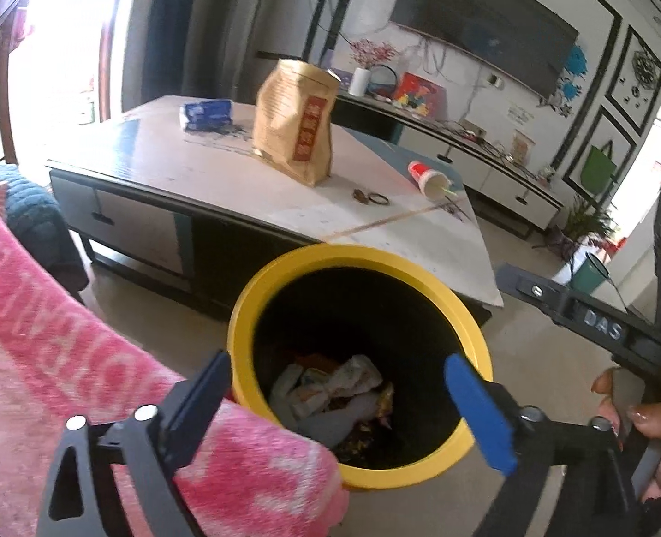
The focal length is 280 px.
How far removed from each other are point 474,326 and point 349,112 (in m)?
1.608

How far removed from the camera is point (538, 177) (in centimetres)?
166.8

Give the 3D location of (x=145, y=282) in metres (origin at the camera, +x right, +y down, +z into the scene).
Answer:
(-0.591, 0.038, 0.768)

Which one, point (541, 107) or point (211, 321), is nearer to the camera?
point (211, 321)

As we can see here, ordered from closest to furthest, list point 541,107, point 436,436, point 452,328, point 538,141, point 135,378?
point 135,378
point 436,436
point 452,328
point 541,107
point 538,141

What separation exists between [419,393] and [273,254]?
0.341 metres

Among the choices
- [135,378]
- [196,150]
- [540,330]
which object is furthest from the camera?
[540,330]

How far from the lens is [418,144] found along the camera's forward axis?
1.581 metres

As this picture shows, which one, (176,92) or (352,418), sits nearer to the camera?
(352,418)

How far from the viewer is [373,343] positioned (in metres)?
0.418

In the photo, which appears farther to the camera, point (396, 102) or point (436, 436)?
point (396, 102)

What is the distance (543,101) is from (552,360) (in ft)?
5.854

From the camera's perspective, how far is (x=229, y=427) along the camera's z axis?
13.4 centimetres

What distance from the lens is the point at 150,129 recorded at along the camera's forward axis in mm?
675

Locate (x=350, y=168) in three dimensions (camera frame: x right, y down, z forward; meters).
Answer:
(0.051, -0.263, 0.711)

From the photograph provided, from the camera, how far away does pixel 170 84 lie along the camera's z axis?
131.3 cm

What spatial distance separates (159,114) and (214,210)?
0.683 meters

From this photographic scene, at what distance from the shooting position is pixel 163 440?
5.6 cm

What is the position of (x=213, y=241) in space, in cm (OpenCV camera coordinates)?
(-23.2, -5.5, 52.8)

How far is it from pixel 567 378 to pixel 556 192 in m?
1.517

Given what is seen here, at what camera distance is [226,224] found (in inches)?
19.21

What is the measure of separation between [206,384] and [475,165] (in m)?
1.889

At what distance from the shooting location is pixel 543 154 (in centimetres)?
161.7
